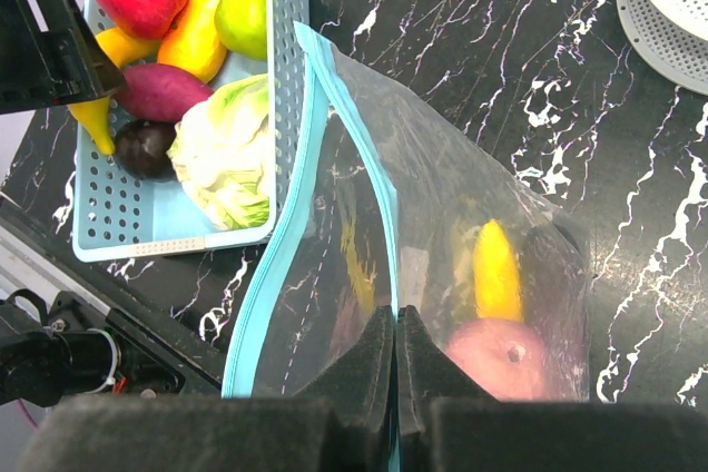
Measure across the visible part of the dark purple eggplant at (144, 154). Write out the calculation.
True size ≈ 5.4 cm
Edge pixels: (144, 178), (145, 120)
Size in the image = √((145 - 144)² + (178 - 120)²) = 58 px
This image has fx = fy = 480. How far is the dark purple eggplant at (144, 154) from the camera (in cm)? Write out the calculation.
Distance = focal length × true size / size in the image = 480 × 5.4 / 58 = 44.7 cm
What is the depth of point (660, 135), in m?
0.361
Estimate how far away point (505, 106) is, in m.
0.402
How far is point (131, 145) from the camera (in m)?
0.450
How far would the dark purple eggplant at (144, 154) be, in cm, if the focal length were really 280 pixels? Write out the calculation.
Distance = focal length × true size / size in the image = 280 × 5.4 / 58 = 26.1 cm
